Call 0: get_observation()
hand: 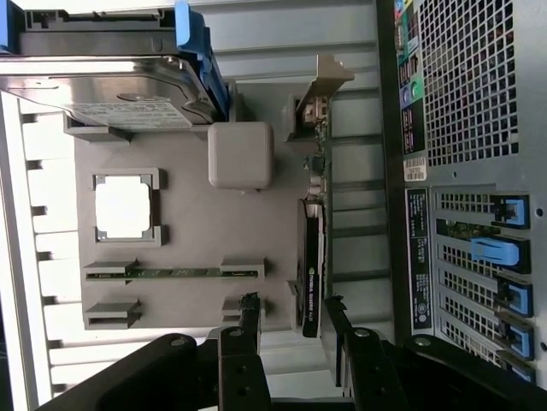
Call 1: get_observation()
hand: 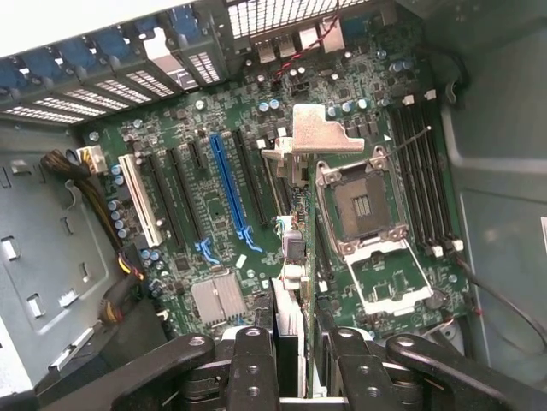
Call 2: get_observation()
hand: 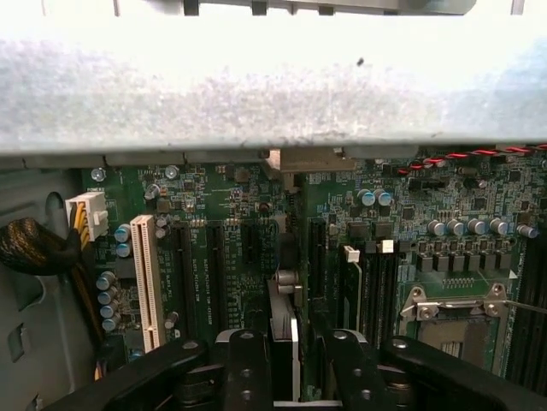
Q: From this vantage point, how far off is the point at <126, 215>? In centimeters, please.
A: 19.7 cm
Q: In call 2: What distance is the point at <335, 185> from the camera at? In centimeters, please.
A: 20.1 cm
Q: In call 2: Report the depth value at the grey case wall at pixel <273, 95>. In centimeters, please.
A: 4.5 cm
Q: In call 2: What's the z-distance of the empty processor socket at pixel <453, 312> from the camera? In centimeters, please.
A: 22.2 cm
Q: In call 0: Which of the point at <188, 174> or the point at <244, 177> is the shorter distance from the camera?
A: the point at <244, 177>
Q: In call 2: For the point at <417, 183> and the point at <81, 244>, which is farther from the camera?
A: the point at <417, 183>
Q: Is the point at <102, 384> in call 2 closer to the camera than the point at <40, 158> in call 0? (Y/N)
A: Y
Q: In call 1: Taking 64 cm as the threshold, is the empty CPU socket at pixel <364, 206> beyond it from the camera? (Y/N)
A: N
